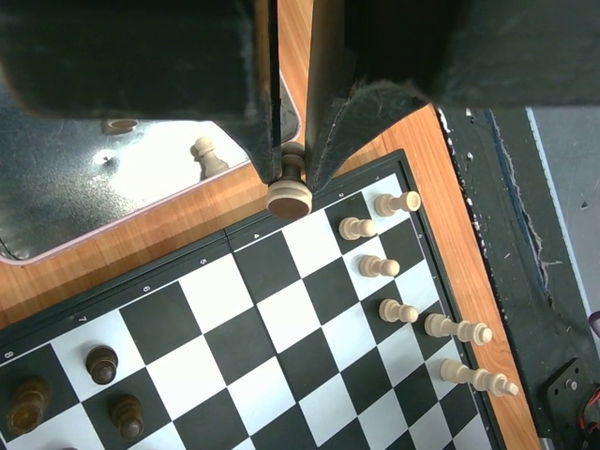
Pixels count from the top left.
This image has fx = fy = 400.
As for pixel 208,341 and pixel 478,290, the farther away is pixel 478,290.
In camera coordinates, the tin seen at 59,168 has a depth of 0.22 m.
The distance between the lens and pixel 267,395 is 0.25 m.
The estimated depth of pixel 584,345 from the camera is 0.45 m.
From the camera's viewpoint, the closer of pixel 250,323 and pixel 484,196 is pixel 250,323.
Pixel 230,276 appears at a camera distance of 0.24 m.
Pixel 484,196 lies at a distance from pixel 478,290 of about 0.09 m.
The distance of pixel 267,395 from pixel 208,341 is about 0.05 m.
